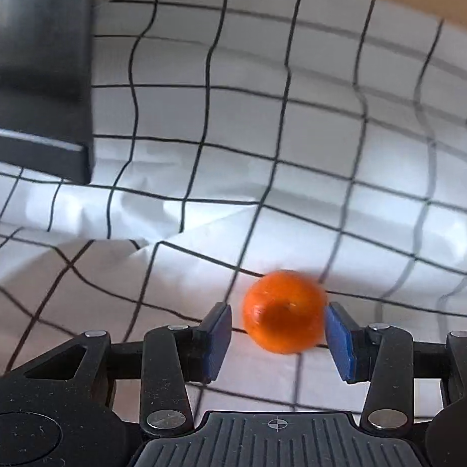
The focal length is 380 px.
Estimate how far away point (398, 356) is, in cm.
8.1
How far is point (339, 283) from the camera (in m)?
0.22
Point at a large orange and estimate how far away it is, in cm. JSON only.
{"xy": [284, 304], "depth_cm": 18.4}
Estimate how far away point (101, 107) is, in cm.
22.1
